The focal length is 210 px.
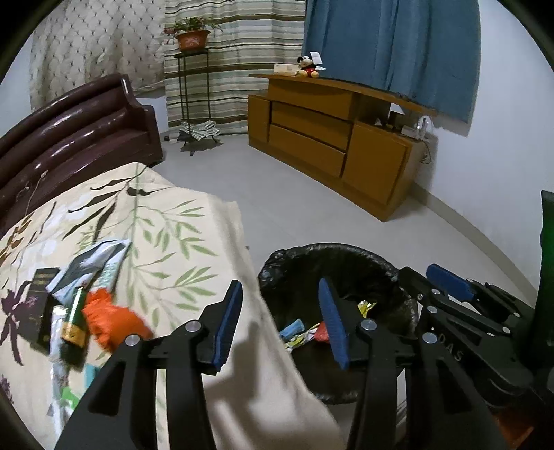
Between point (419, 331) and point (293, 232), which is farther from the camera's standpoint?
point (293, 232)

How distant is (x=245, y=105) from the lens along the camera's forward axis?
71.95 inches

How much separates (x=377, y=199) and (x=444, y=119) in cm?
79.9

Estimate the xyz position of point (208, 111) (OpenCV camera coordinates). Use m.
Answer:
(-0.682, -1.152, 1.707)

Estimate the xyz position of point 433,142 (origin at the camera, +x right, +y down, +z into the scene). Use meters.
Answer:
(1.055, -0.625, 1.080)

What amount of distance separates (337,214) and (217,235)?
1.058 m

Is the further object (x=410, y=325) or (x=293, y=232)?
(x=293, y=232)

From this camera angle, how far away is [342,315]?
0.280 feet

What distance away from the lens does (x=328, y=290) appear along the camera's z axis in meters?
0.106

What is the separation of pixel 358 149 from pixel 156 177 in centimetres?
100.7

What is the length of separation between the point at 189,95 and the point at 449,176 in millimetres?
2258

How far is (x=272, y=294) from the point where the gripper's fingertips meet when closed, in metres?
0.185

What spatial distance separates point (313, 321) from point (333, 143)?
3.518ft

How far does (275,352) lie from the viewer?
135 millimetres

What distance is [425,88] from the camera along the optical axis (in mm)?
883

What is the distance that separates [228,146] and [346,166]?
117.3 centimetres

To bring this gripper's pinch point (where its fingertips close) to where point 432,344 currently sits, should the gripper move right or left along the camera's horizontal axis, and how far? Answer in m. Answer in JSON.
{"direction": "right", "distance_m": 0.059}

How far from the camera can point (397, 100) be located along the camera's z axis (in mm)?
736

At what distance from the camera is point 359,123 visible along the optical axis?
950 millimetres

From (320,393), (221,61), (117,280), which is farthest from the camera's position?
(221,61)

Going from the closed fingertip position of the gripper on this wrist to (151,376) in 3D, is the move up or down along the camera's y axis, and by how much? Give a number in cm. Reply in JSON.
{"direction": "down", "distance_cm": 2.0}

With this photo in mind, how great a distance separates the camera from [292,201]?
4.062 feet

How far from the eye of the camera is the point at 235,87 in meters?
1.665

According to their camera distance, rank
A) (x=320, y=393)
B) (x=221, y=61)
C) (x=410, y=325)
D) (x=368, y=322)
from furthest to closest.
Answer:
(x=221, y=61) > (x=410, y=325) > (x=320, y=393) > (x=368, y=322)

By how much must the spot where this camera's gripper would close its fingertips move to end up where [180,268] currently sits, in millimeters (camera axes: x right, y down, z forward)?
(-84, -5, 33)

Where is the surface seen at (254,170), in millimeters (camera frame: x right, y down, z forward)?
(-187, -449, 1486)
